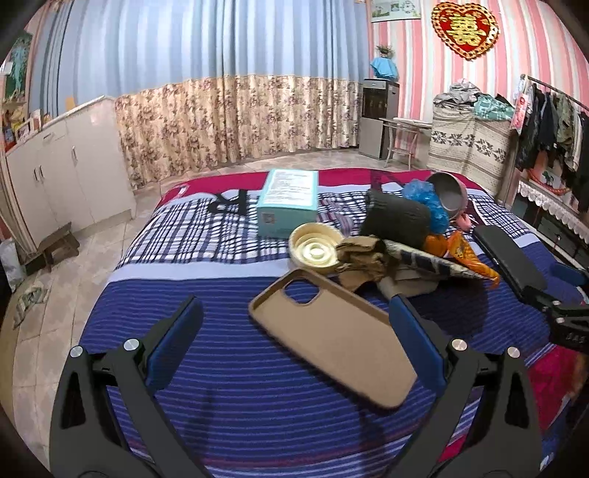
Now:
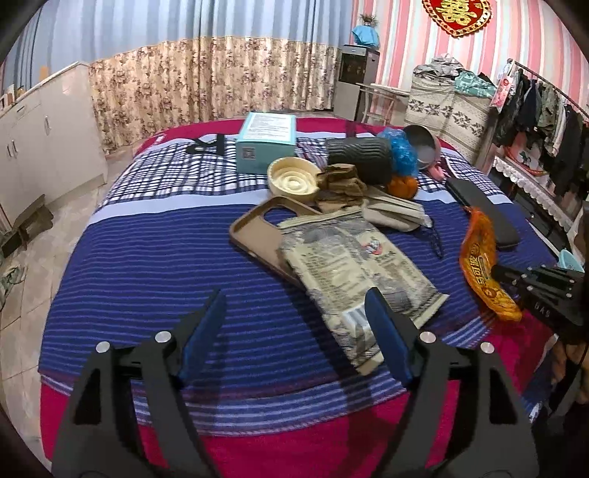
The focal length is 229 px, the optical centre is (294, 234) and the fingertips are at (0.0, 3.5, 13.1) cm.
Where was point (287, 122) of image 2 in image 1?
[309, 181]
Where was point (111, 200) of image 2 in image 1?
[132, 259]
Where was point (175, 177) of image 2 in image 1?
[196, 239]
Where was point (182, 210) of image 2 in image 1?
[202, 281]
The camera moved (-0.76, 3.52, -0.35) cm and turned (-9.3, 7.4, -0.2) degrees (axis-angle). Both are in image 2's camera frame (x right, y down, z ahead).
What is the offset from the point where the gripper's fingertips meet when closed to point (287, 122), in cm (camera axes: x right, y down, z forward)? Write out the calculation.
In image 1: (309, 181)
Lens distortion: too large to triangulate
Depth by eye: about 29.0 cm
Right of the camera: about -0.9 cm
Down from the camera: about -15.5 cm
Offset = (right, down, depth) - fingertips = (-0.9, -15.5, 29.0) - (0.0, 3.5, 13.1) = (-0.9, -19.0, 15.9) cm
Between the fingers? no
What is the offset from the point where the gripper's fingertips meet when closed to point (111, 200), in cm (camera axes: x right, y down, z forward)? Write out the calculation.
In image 1: (132, 259)
Lens distortion: too large to triangulate
Depth by eye: about 20.8 cm
Right of the camera: about -22.1 cm
Down from the camera: about -4.1 cm
Offset = (right, down, depth) - fingertips = (-22.1, -4.1, 20.8) - (0.0, 3.5, 13.1) = (-22.1, -7.6, 7.7) cm
Between the fingers? no
